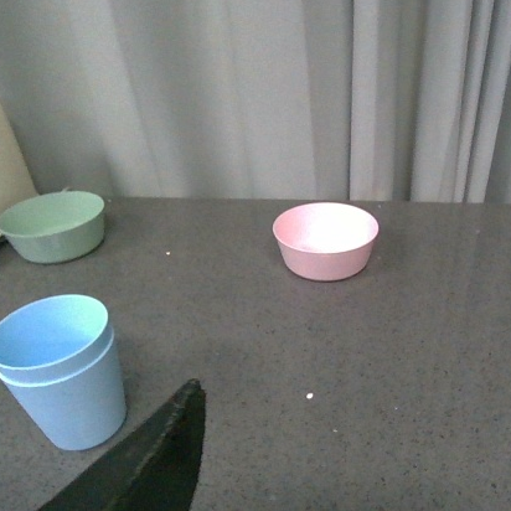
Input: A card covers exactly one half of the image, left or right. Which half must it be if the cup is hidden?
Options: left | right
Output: left
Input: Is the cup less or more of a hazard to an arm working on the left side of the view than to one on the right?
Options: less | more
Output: more
